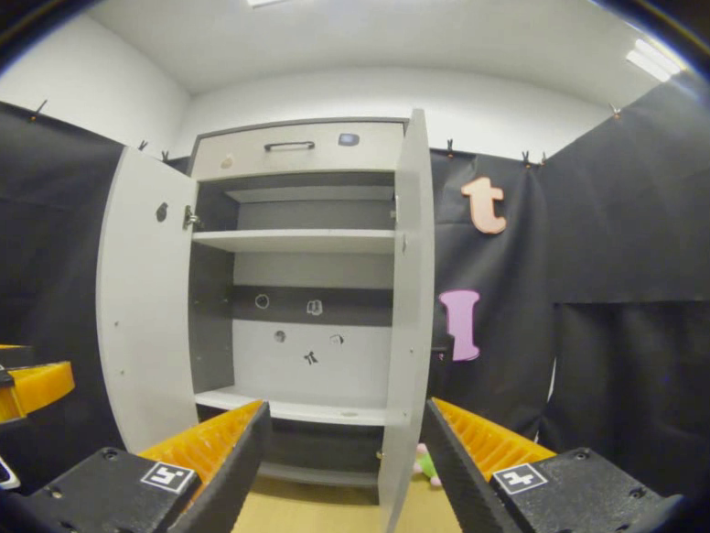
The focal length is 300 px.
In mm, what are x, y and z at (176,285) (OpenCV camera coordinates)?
(-389, 38, 554)

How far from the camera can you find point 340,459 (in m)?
0.65

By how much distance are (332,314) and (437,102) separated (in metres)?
1.46

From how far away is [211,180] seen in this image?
620mm

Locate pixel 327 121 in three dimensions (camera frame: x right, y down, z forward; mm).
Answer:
(-64, -407, 638)

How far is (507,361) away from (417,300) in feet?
3.22

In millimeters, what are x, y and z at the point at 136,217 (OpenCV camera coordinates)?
(-394, -113, 420)

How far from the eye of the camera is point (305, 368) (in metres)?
0.87

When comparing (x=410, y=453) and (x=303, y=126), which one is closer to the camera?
(x=410, y=453)

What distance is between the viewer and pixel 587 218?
0.87m

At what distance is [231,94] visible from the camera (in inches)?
64.82

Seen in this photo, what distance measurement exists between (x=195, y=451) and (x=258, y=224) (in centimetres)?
87.2

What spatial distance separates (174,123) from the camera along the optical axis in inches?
61.70

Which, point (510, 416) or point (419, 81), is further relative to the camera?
point (419, 81)

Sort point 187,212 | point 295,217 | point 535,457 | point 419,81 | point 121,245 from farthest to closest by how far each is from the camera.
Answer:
point 419,81 → point 295,217 → point 187,212 → point 121,245 → point 535,457

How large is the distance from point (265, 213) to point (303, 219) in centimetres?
12.7

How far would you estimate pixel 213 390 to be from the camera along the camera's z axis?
0.70 metres

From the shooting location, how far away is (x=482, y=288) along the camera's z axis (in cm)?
108.6

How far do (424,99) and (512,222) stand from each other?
97.5cm

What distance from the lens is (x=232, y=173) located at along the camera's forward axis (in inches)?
24.20

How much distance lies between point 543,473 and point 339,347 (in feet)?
2.81

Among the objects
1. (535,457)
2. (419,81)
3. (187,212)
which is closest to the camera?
(535,457)

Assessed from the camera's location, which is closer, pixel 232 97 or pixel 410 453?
pixel 410 453
